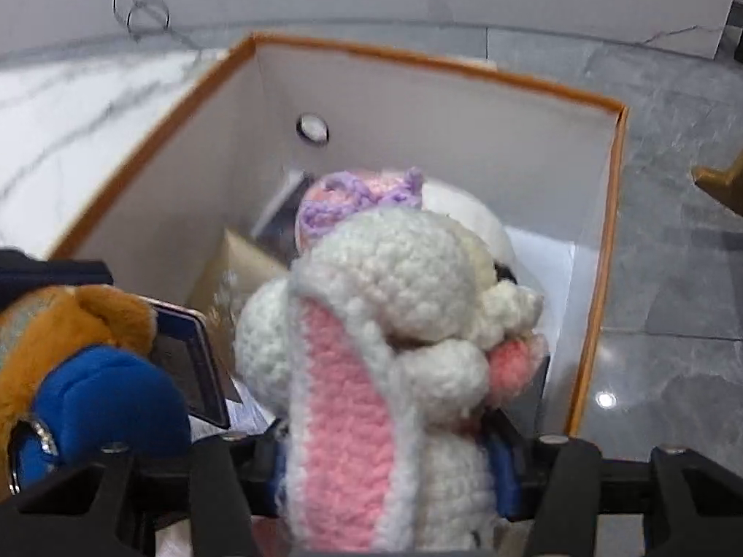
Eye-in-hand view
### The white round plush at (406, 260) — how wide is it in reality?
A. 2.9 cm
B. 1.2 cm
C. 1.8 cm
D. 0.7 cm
A

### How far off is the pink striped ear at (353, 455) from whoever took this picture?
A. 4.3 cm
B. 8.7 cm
B

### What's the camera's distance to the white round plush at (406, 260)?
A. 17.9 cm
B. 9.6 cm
B

